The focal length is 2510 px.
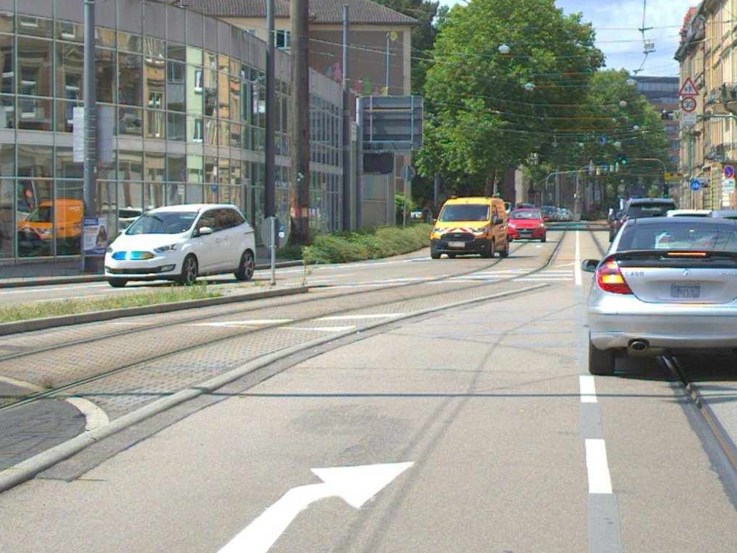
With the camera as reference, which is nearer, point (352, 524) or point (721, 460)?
point (352, 524)

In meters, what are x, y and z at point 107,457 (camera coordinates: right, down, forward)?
(-1.53, 1.05, 14.78)

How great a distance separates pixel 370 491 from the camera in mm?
13534

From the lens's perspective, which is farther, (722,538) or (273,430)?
(273,430)

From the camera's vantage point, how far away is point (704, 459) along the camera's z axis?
1543cm

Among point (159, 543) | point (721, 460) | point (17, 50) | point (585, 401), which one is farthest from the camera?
point (17, 50)

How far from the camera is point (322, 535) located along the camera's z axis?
1178 cm

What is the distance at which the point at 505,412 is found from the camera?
18.9m

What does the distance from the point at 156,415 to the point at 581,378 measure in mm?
5408

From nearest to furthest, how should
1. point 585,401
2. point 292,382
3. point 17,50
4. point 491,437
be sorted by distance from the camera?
point 491,437 < point 585,401 < point 292,382 < point 17,50

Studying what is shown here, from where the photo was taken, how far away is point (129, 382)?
72.5 feet

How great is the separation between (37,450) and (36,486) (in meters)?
2.48

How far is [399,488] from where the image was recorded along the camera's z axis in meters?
13.7

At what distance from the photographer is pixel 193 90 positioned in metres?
70.9

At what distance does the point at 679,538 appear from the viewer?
11.8m

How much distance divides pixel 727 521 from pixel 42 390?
9.62 m

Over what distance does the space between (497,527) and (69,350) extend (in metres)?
14.7

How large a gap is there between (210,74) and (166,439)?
57148mm

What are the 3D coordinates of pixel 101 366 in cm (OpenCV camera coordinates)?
(-254, 85, 2406)

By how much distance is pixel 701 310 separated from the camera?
821 inches

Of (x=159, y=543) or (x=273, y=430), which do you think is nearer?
(x=159, y=543)

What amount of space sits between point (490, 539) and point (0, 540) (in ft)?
7.40

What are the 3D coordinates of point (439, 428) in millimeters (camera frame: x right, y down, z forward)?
(498, 1052, 17485)
